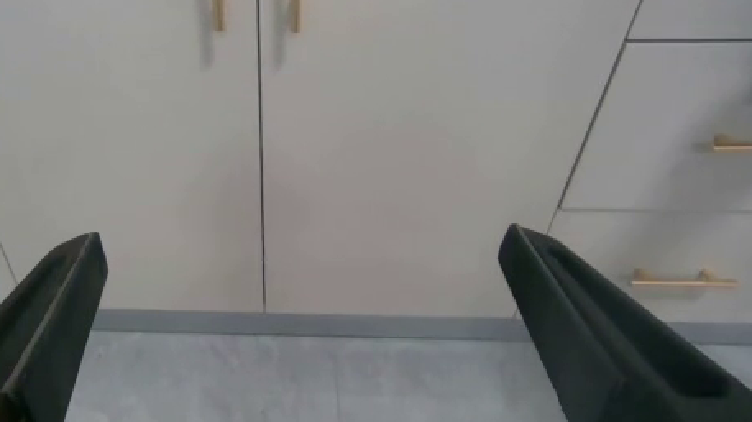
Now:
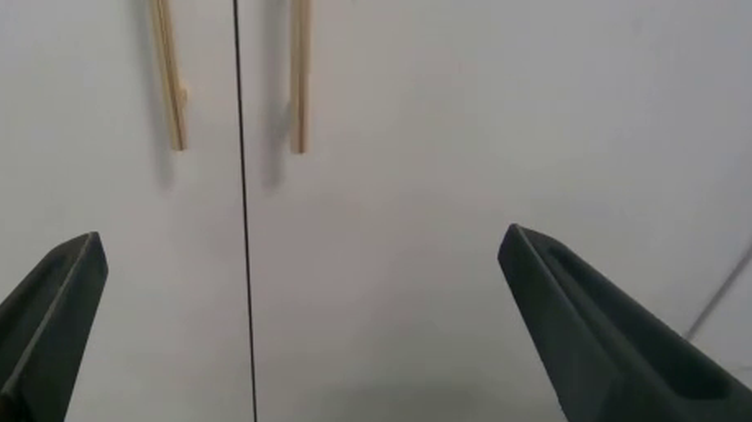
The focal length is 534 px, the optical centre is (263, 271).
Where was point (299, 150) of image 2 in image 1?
[296, 30]
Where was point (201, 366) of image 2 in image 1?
[225, 215]
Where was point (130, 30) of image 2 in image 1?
out of view
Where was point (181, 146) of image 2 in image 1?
[220, 27]
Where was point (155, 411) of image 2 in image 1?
[189, 258]
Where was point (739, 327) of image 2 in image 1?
[596, 175]
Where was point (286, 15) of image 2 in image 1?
out of view
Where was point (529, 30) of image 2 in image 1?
out of view
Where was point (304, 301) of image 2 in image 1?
[298, 154]
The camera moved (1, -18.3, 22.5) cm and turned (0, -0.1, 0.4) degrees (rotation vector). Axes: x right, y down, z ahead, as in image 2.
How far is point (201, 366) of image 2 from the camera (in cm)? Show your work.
In image 1: (225, 215)
Lens distortion: small
Corrected for the turn = (225, 215) rotated by (0, 0.1, -0.4) degrees = (226, 215)
Shift in y = 215 - 366 = -151 px
Pixels from centre = 215 - 271 = -56 px
Depth = (focal length * move down - pixels from centre * move ahead) / shift = (534 * (-18.3) - (-56) * 22.5) / (-151) = (-9772.2 - (-1260)) / (-151) = -8512.2 / (-151) = 56.4 cm
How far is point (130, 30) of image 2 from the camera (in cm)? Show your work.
In image 1: out of view, so can't triangulate
Depth ≈ 32.8 cm
